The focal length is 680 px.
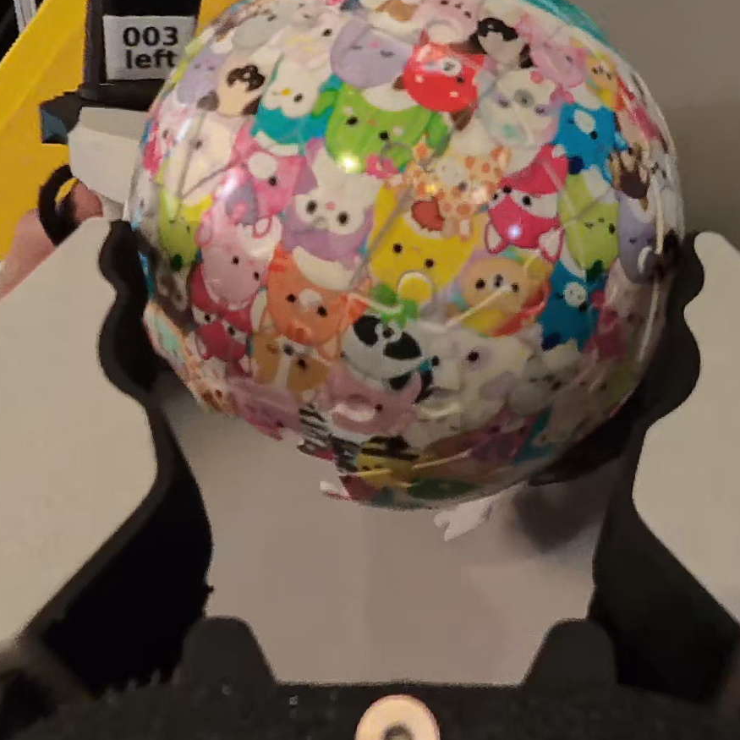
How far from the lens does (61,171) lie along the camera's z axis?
0.29 metres

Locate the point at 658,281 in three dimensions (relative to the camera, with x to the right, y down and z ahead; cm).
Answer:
(5.3, -1.8, 12.0)

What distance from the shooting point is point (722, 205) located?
0.19 meters

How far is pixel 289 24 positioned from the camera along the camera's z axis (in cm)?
11.2

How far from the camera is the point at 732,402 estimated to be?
0.271 feet

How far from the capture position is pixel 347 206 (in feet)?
0.34

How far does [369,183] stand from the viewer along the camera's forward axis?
10.4 centimetres

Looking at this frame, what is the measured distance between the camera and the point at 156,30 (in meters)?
0.28

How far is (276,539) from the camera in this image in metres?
0.27

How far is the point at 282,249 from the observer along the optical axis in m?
0.11
